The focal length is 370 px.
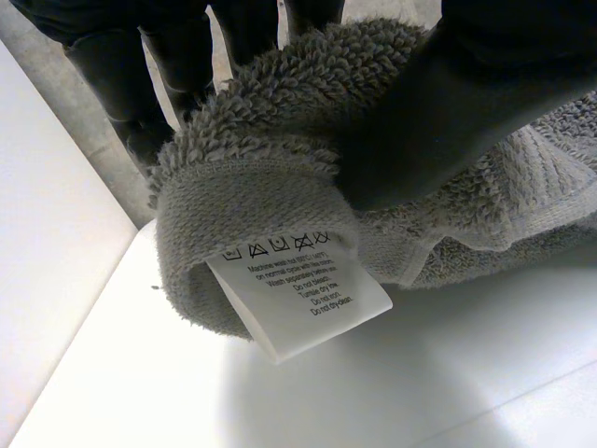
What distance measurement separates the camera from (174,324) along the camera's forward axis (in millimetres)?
297

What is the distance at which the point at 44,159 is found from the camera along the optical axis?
0.46 metres

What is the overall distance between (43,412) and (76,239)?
8.98 inches

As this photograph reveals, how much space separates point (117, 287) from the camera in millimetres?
435

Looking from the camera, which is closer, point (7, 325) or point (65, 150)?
point (7, 325)

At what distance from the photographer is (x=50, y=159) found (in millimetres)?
477

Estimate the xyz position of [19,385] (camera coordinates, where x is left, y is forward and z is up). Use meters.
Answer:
(0.222, 0.288, -0.126)

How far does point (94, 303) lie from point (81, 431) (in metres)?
0.21

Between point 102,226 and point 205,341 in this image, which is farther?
point 102,226

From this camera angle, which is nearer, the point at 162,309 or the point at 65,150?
the point at 162,309

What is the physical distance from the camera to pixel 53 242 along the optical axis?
1.332 feet

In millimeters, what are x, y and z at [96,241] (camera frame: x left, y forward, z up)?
(272, 488, -19)

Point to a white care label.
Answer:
(299, 289)

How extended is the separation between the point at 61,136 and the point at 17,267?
26.3 centimetres

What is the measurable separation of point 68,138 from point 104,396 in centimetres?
43.3

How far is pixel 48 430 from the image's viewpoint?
0.25 meters

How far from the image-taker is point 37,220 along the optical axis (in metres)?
0.40

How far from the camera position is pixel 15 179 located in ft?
1.30
